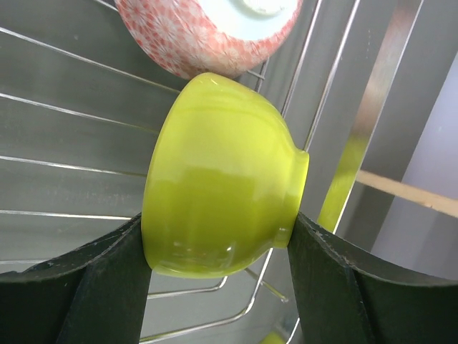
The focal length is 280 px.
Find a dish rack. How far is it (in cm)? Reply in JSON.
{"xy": [65, 173], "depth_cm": 18.2}
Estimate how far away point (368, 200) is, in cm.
40.5
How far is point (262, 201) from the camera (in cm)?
11.5
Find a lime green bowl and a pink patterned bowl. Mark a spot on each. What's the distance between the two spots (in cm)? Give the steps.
Lime green bowl: pixel (222, 201), depth ≈ 11.0 cm
Pink patterned bowl: pixel (208, 32), depth ≈ 13.7 cm
Offset across the image ≈ 8.0 cm
Depth offset = 13.7 - 11.0 = 2.7 cm
Straight-line distance = √(offset across the image² + depth offset²) = √(8.0² + 2.7²) = 8.4 cm
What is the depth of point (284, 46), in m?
0.243
